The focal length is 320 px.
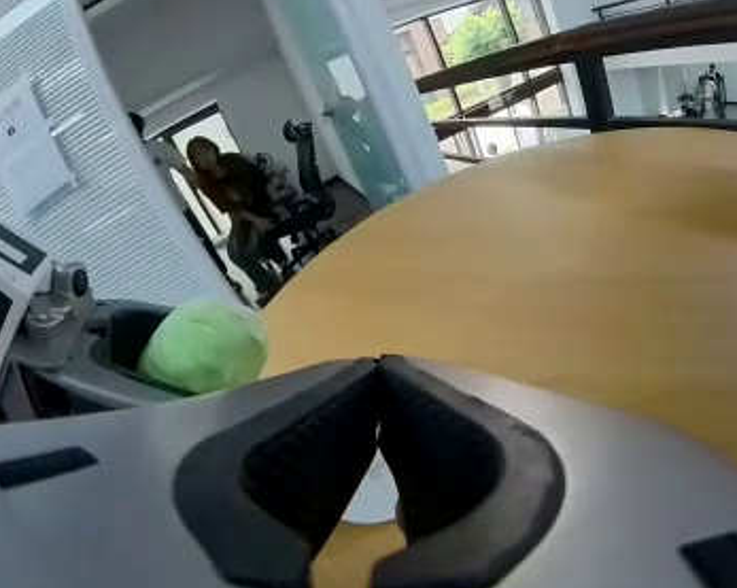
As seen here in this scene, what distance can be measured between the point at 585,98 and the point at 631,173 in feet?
1.072

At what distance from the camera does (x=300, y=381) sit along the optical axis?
9.9 centimetres

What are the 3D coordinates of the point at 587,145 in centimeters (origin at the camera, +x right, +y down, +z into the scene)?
(47.1, -28.9, 54.1)

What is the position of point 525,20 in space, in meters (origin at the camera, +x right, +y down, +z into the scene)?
(2.975, -4.864, 4.038)

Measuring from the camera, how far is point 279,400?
8.6 centimetres

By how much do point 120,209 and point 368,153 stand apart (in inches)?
45.49

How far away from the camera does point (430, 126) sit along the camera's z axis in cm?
117.9

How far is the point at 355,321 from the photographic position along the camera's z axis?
48.3cm

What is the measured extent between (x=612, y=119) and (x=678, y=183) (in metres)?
0.352

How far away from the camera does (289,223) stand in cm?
238.4

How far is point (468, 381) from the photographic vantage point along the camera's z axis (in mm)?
96

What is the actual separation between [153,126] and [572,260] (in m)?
4.303

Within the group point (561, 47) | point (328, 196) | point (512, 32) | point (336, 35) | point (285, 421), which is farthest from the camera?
point (512, 32)

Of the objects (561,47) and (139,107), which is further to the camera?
(139,107)

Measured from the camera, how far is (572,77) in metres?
4.259

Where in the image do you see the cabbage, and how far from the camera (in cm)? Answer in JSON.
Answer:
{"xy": [200, 347], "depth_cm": 18.5}

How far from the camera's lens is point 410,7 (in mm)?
3219

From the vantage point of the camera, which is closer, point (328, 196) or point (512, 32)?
point (328, 196)
